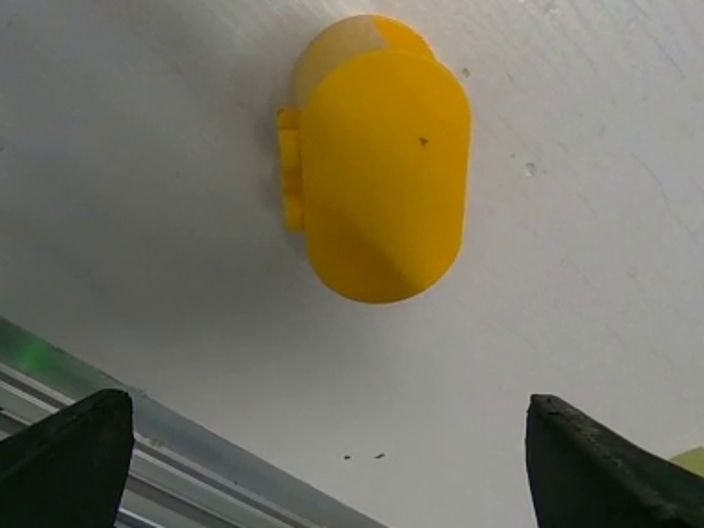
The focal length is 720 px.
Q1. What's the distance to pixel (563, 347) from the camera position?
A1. 241 millimetres

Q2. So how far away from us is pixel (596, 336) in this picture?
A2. 240 millimetres

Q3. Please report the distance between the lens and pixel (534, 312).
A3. 231 millimetres

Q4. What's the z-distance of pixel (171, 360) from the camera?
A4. 222 millimetres

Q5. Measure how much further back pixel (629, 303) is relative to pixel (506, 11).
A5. 51 millimetres

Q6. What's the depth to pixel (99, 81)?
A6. 178 millimetres

